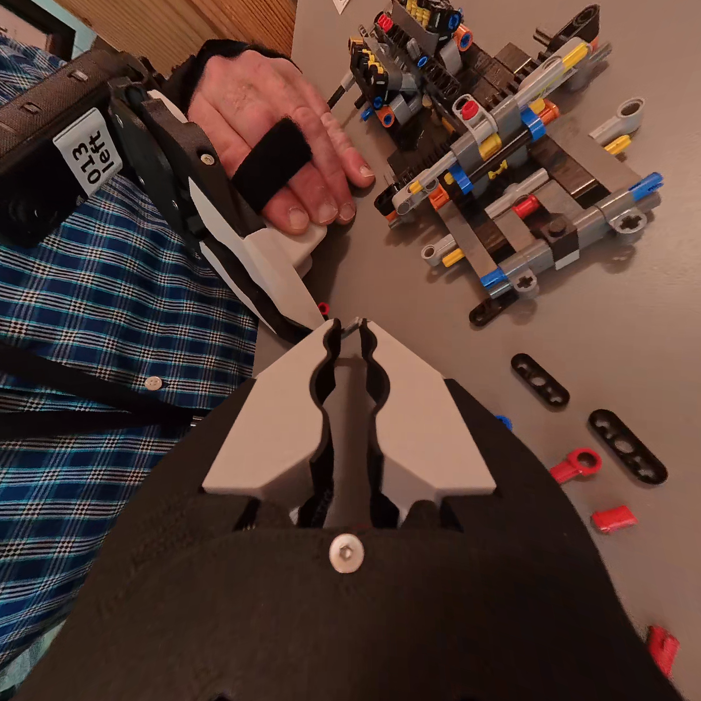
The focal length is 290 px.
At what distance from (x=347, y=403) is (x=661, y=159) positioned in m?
0.161

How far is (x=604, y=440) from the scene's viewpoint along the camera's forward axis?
96mm

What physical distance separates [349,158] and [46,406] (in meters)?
0.237

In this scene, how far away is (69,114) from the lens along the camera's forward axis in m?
0.142

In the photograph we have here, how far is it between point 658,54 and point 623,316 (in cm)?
9.8

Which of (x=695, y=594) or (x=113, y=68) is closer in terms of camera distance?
(x=695, y=594)

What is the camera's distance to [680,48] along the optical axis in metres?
0.103

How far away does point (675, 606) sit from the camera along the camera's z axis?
0.264 ft

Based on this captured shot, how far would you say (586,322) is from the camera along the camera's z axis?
0.105 meters

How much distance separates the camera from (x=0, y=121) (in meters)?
0.131

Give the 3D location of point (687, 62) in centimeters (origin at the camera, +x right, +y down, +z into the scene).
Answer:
(11.5, -9.9, 10.1)

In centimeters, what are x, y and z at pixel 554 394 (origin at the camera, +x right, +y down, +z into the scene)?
(7.4, 1.6, 10.6)

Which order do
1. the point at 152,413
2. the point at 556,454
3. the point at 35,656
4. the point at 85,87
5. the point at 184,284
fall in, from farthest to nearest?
the point at 35,656 → the point at 184,284 → the point at 152,413 → the point at 85,87 → the point at 556,454

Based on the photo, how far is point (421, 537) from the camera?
5.2 centimetres

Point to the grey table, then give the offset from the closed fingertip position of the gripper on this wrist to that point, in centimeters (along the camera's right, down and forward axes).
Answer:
[436,303], offset (4.2, -0.8, -0.6)

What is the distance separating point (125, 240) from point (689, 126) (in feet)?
0.979

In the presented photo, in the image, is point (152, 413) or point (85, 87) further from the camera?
point (152, 413)

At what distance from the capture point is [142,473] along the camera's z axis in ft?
0.658
